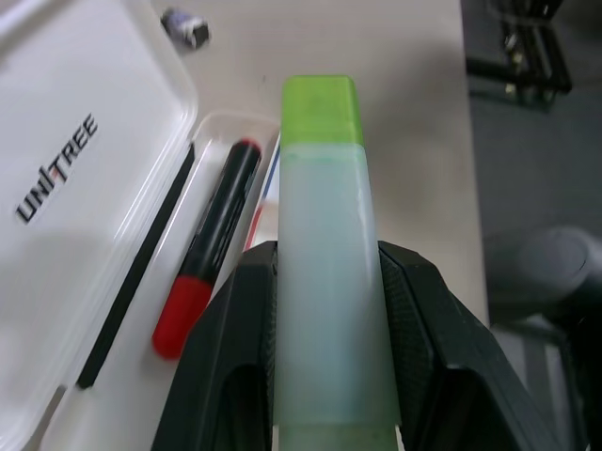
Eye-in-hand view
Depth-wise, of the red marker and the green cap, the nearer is the green cap.
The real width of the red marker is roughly 2 centimetres.
